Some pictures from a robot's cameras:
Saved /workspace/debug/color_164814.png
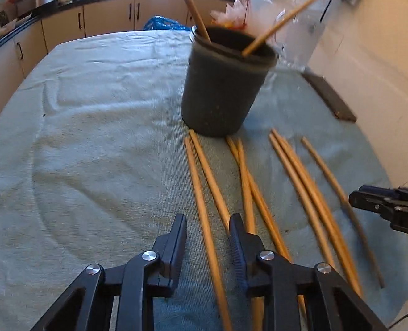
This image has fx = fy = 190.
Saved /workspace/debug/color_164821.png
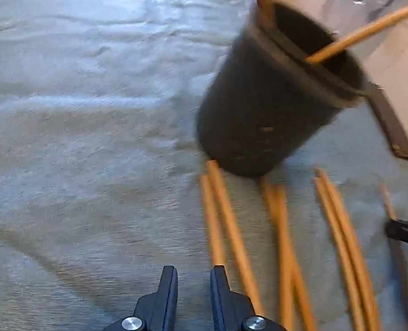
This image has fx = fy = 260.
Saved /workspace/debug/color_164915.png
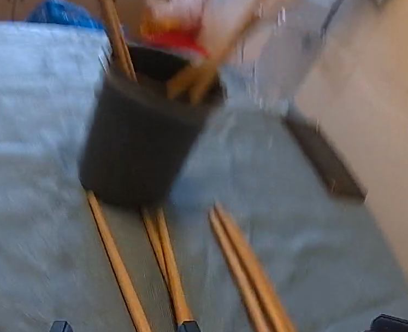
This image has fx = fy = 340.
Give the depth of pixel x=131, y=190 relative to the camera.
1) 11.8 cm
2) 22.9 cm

2

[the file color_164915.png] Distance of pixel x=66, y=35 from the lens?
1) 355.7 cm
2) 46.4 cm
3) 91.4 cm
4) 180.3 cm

2

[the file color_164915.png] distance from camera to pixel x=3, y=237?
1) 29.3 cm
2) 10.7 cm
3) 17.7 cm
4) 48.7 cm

3

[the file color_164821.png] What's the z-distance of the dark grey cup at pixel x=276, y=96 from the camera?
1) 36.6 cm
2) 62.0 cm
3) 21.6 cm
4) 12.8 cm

4

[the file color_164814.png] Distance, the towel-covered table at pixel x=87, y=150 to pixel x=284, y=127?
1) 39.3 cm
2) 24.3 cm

2

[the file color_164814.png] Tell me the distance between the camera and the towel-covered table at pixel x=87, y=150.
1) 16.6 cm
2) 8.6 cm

1

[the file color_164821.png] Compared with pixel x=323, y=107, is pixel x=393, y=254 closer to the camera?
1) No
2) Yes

1

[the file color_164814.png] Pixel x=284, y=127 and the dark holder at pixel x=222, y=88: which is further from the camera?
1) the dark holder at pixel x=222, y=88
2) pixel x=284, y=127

2

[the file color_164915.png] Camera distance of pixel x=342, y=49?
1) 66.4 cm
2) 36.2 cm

1

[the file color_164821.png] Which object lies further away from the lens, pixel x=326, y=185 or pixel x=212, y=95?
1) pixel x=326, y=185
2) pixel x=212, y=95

1

